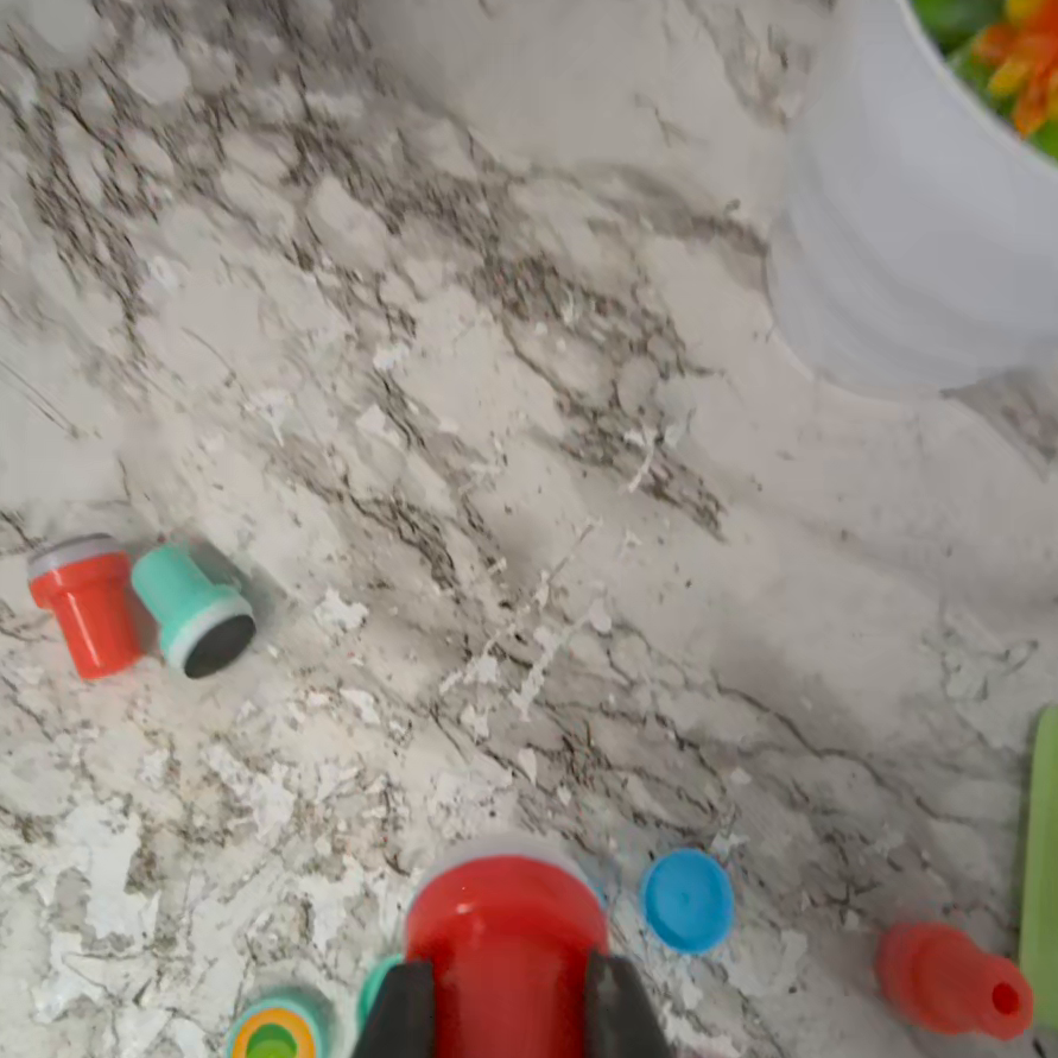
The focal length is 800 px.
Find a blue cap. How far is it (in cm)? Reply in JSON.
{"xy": [686, 899], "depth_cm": 23.3}
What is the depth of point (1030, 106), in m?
0.176
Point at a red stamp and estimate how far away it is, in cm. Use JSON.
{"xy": [511, 1036], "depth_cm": 7.9}
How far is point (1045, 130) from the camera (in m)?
0.181
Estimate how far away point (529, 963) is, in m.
0.085
